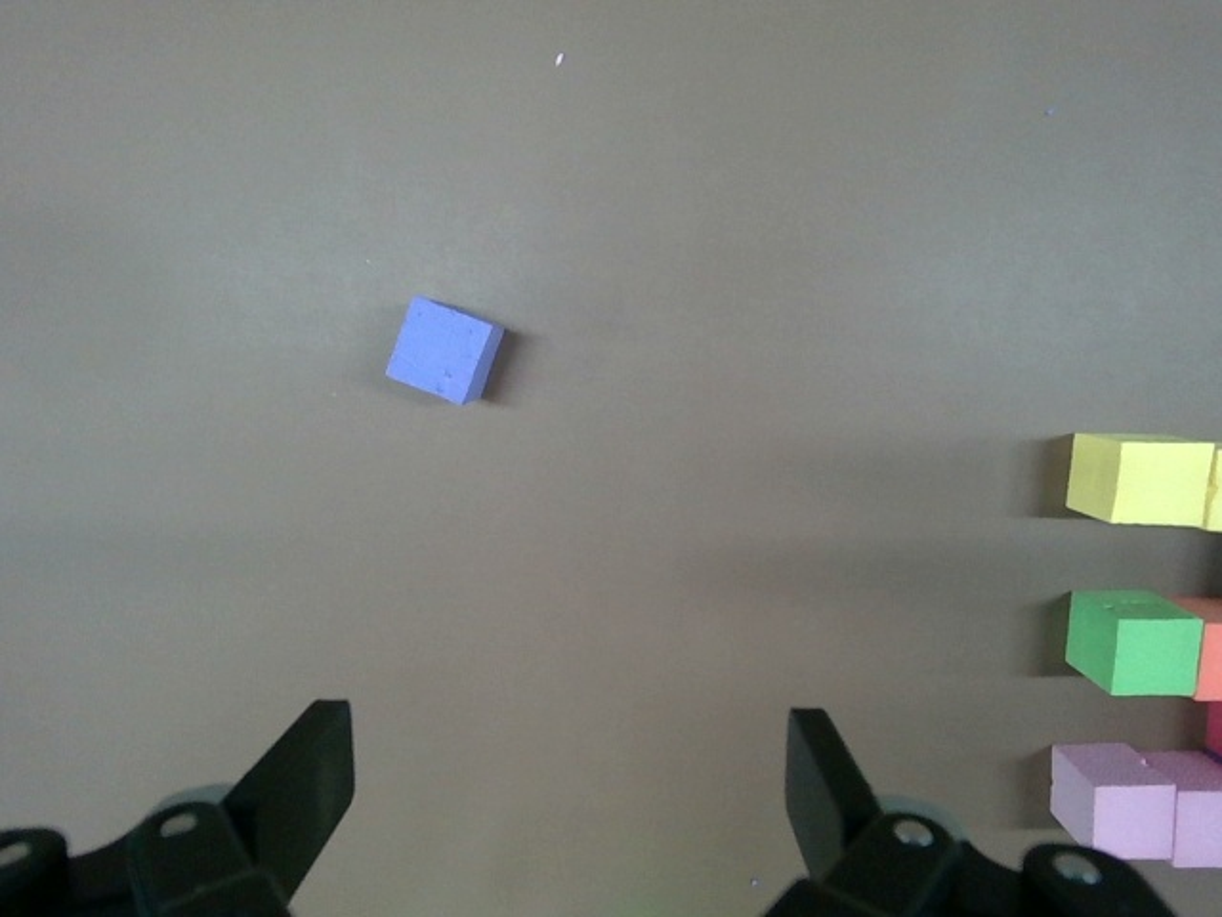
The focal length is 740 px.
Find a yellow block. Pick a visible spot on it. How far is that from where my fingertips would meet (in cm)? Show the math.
Where the fingertips would meet: at (570, 746), depth ≈ 16.4 cm
Yellow block: at (1127, 478), depth ≈ 51.3 cm
Ahead = object depth - fingertip depth = 51.3 - 16.4 = 34.9 cm
Right of the fingertips ≈ 36.7 cm
Down from the fingertips ≈ -5.4 cm
Total distance = √(ahead² + right² + down²) = √(34.9² + 36.7² + (-5.4)²) = 50.9 cm
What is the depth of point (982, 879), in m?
0.102
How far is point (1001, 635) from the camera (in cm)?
59.9
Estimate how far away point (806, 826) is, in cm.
13.3
